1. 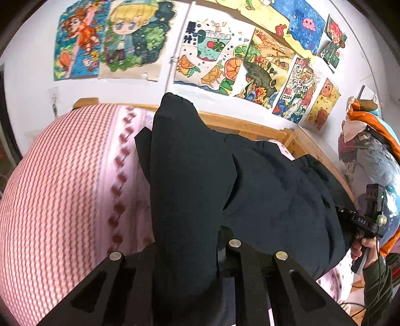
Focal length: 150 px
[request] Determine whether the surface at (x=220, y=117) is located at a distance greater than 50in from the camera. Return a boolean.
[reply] False
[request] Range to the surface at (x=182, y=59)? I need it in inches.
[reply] Approx. 18.8in.
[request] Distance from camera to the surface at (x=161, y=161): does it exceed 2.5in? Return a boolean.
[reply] True
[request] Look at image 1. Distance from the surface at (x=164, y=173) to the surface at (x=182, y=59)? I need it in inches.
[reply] Approx. 22.7in.
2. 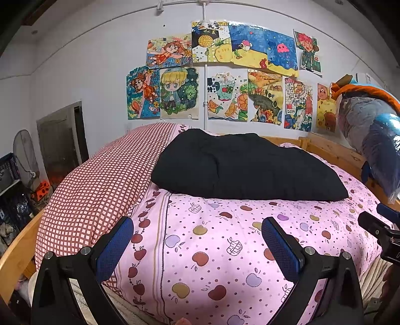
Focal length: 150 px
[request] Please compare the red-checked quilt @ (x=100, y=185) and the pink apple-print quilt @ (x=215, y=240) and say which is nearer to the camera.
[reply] The pink apple-print quilt.
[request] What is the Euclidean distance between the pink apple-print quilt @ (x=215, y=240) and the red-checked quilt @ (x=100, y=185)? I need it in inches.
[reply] Approx. 10.3in.
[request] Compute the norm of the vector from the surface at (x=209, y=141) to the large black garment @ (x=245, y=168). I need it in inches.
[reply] Approx. 5.5in.
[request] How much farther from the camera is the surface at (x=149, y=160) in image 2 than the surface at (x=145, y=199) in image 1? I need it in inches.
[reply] 5.9in.
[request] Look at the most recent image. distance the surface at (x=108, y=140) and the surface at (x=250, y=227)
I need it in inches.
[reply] Approx. 48.0in.
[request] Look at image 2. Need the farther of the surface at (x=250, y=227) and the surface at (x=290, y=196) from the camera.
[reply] The surface at (x=290, y=196).
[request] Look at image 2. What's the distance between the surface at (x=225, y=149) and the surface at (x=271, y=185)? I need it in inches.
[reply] Approx. 5.7in.
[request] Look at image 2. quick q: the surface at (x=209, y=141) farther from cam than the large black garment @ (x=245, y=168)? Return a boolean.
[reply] True
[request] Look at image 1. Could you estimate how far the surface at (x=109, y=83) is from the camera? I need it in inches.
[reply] Approx. 18.7in.
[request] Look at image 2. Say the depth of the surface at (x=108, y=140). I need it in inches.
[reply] Approx. 42.0in.
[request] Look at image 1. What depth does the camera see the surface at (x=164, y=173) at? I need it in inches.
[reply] Approx. 4.5in.
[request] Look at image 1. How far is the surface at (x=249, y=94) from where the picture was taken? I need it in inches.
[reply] Approx. 25.4in.
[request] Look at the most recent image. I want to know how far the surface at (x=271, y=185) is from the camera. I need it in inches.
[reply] Approx. 12.1in.
